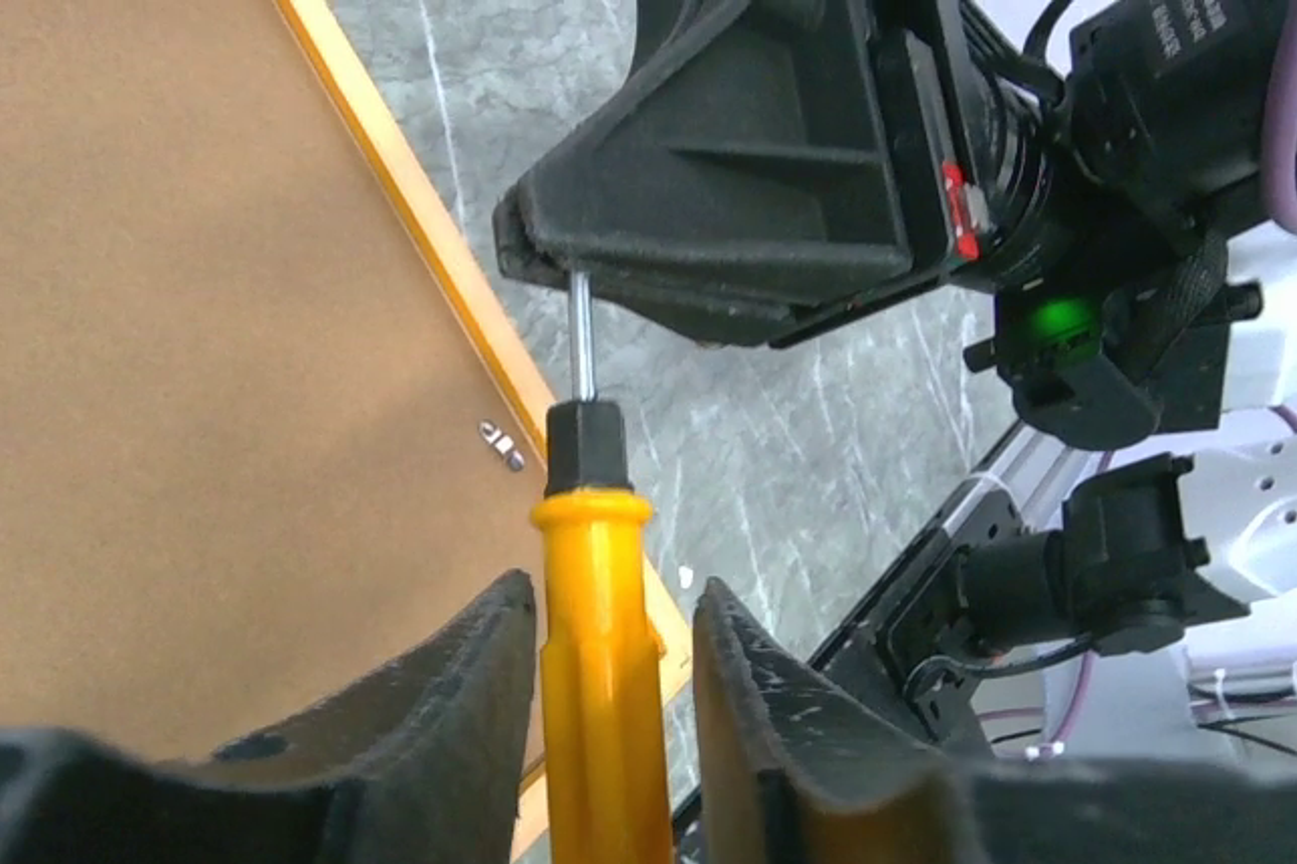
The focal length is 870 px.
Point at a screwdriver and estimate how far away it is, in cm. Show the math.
Position in the image: (607, 796)
Opposite edges: (548, 624), (647, 617)
Size in pixels = √((647 − 548)² + (624 − 617)²) = 99 px
True size ≈ 1.5 cm
Depth = focal length × true size / size in pixels = 870 × 1.5 / 99 = 13.2 cm
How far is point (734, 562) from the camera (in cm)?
41.4
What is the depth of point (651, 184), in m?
0.153
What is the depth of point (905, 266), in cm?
17.3
